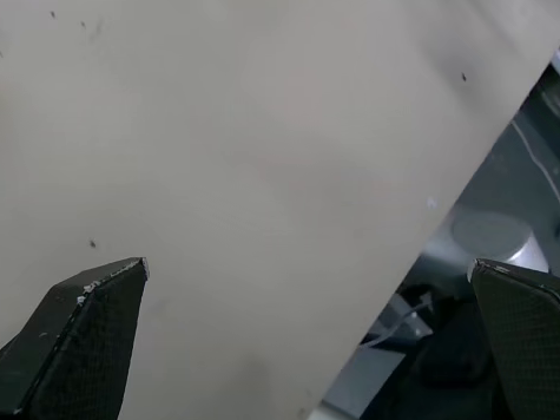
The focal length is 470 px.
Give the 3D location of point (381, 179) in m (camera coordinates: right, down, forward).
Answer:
(0.039, -0.012, 0.184)

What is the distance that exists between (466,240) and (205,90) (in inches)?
11.77

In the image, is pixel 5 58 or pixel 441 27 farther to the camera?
pixel 441 27

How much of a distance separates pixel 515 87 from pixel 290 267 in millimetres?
190

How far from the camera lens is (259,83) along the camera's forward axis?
0.171m

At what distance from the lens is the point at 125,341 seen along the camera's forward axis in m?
0.083

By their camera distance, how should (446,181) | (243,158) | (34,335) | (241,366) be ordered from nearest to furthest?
(34,335)
(241,366)
(243,158)
(446,181)

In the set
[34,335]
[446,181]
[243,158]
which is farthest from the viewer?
[446,181]

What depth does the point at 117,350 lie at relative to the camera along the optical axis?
78mm

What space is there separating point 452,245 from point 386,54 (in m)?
0.220

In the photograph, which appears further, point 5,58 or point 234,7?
point 234,7

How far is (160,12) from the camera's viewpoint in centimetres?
16.2

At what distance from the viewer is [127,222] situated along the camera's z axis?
127 mm

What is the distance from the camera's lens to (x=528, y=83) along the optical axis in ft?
0.888

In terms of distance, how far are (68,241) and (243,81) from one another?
3.30 inches

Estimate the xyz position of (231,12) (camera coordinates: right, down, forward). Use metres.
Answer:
(-0.018, -0.074, 0.177)

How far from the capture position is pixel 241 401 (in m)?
0.125

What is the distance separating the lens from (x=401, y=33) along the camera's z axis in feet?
0.738

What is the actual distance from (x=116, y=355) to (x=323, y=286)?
8.7 centimetres

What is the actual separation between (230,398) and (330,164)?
9.0cm

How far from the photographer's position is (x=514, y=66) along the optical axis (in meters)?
0.269

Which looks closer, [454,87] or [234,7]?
[234,7]

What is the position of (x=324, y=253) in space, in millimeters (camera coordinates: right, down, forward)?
(15, 15, 158)
